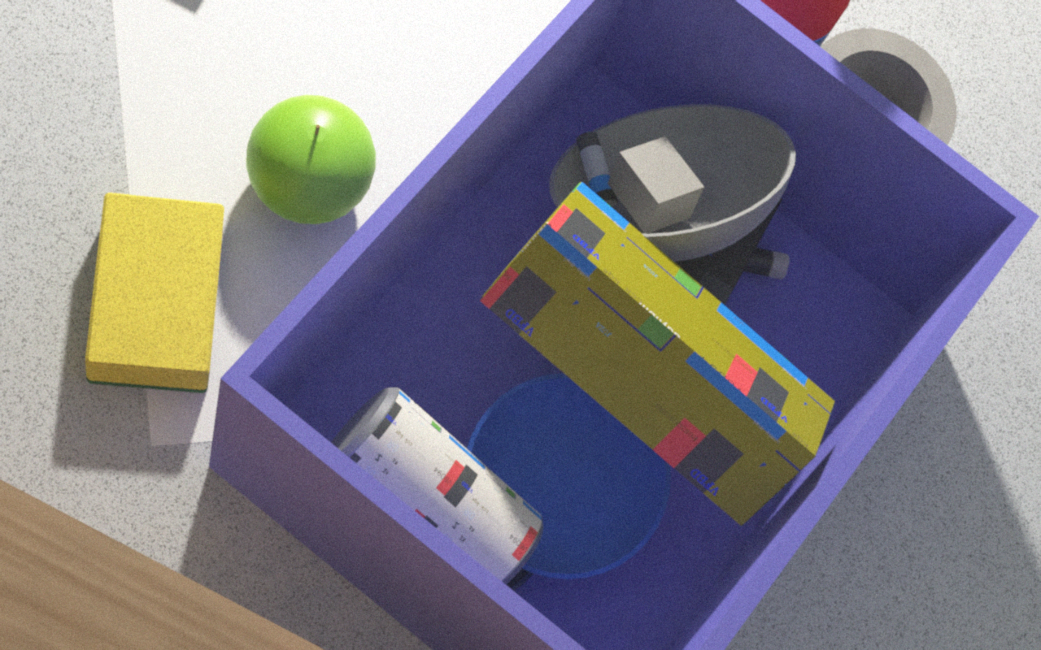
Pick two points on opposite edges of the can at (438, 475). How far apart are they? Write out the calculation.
Actual size ≈ 12.9 cm
Edge pixels: (358, 410), (533, 552)
Size in pixels = √((533 - 358)² + (552 - 410)²) = 225 px
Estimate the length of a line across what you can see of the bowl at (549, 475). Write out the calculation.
Actual size ≈ 12.4 cm
Edge pixels: (482, 418), (637, 551)
Size in pixels = √((637 - 482)² + (551 - 418)²) = 204 px
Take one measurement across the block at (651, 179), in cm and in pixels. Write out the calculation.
Actual size ≈ 5.6 cm
Edge pixels: (628, 148), (682, 220)
Size in pixels = √((682 - 628)² + (220 - 148)²) = 90 px
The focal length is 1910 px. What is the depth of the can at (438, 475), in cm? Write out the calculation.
Distance from the camera = focal length · actual size / size in pixels = 1910 · 12.9 / 225 = 109.5 cm
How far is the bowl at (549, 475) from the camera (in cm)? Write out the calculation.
Distance from the camera = focal length · actual size / size in pixels = 1910 · 12.4 / 204 = 116.1 cm
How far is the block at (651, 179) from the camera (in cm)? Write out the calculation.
Distance from the camera = focal length · actual size / size in pixels = 1910 · 5.6 / 90 = 118.8 cm
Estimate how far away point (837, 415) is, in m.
1.266
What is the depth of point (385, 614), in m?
1.166
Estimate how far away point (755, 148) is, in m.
1.225
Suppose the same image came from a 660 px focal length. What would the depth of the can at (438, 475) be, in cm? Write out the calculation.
Distance from the camera = focal length · actual size / size in pixels = 660 · 12.9 / 225 = 37.8 cm
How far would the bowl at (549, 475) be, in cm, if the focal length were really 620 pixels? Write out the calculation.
Distance from the camera = focal length · actual size / size in pixels = 620 · 12.4 / 204 = 37.7 cm
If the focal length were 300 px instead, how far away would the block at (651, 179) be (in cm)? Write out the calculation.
Distance from the camera = focal length · actual size / size in pixels = 300 · 5.6 / 90 = 18.7 cm
